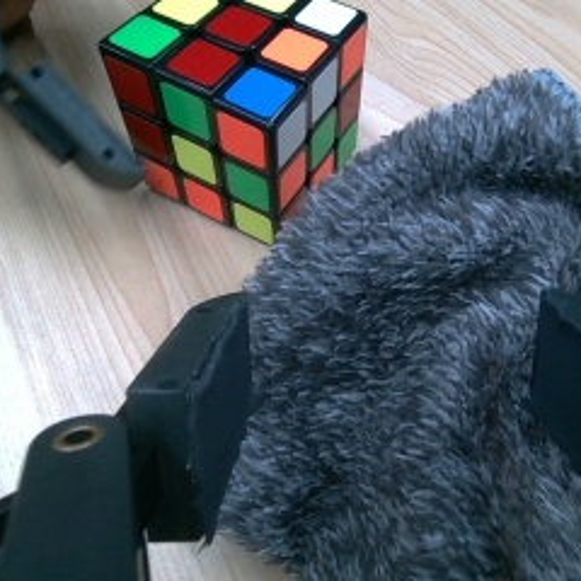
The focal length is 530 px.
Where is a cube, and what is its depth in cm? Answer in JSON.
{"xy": [236, 71], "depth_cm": 14.0}
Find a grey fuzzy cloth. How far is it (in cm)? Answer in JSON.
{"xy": [403, 480], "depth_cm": 10.5}
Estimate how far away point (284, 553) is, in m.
0.113
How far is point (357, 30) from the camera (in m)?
0.149
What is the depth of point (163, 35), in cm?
14.5
